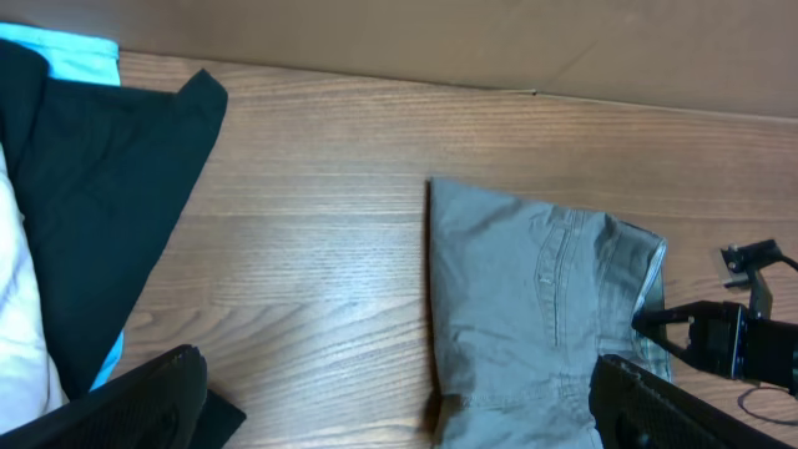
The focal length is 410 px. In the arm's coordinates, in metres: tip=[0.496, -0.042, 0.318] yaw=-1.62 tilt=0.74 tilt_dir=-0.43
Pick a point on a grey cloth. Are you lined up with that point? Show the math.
Grey cloth: at (544, 267)
Spot straight below the gripper: (292, 328)
Gap right in the image ≈ 0.267 m
Gap up in the image ≈ 0.068 m
Image right, in the arm's axes = (cos(yaw), sin(yaw)) = (cos(-1.62), sin(-1.62)) = (-0.049, -0.999)
Image up, in the arm's axes = (-sin(yaw), cos(yaw)) = (0.999, -0.049)
Move = gap right × image right + gap up × image up = 0.267 × (-0.049, -0.999) + 0.068 × (0.999, -0.049) = (0.055, -0.270) m
Target = tip + move = (0.496, -0.042) + (0.055, -0.270) = (0.551, -0.312) m
Length of the move = √(0.055² + (-0.270)²) = 0.276 m
Lined up (within 0.02 m)? 0.276 ≥ 0.02, so no
